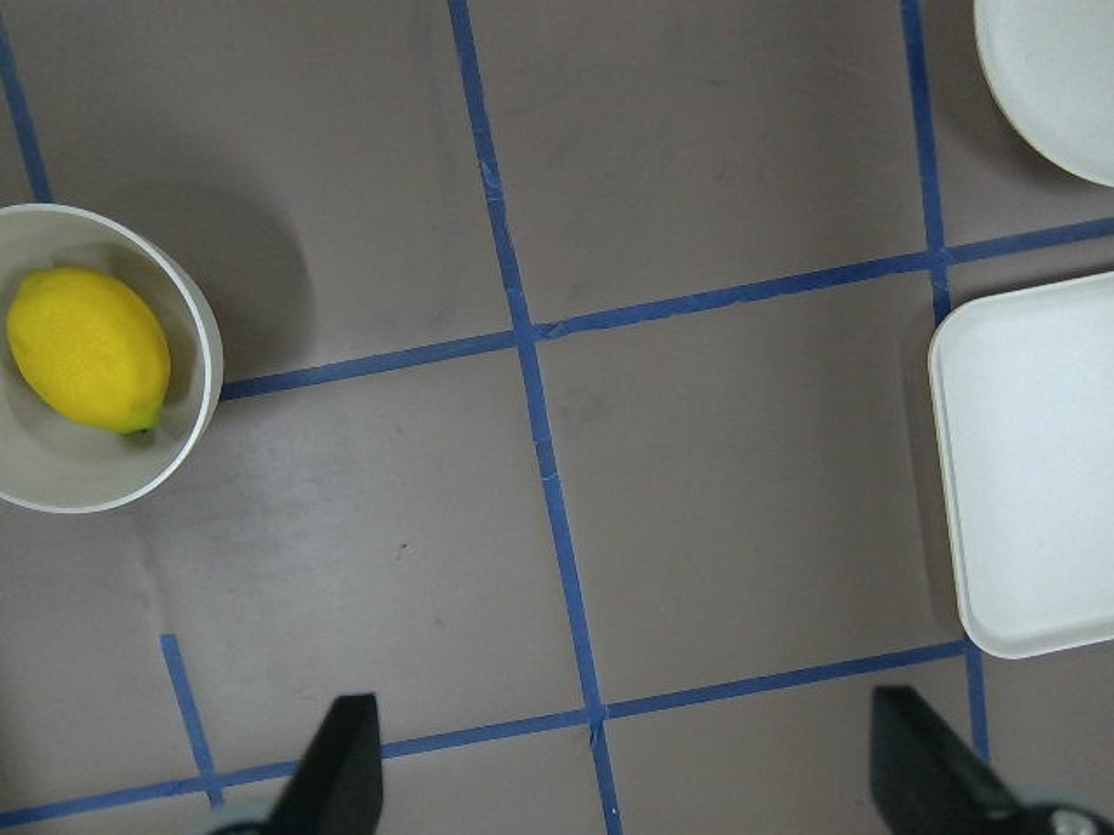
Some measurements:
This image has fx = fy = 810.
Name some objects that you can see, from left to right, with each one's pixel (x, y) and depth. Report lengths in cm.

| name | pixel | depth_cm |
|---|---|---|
| white bowl | [51, 463] | 43.0 |
| yellow lemon | [82, 340] | 39.9 |
| white rectangular tray | [1022, 381] | 46.8 |
| white round plate | [1048, 65] | 43.4 |

